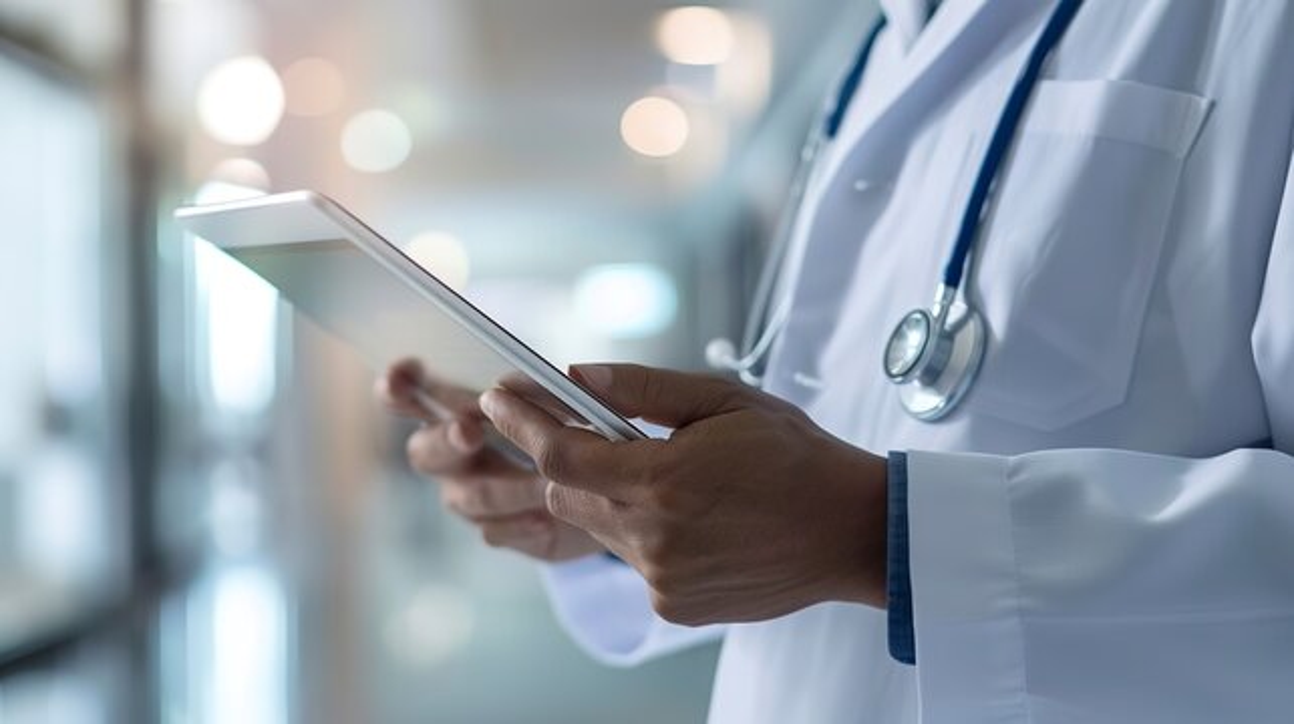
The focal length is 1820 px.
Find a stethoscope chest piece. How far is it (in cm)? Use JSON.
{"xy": [934, 358], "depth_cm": 67.6}
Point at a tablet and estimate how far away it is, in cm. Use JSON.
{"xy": [385, 300], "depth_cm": 69.0}
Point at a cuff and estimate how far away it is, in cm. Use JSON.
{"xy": [898, 566], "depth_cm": 60.9}
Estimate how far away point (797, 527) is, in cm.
59.5
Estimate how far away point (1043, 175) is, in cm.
68.3
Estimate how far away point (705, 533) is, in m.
0.59
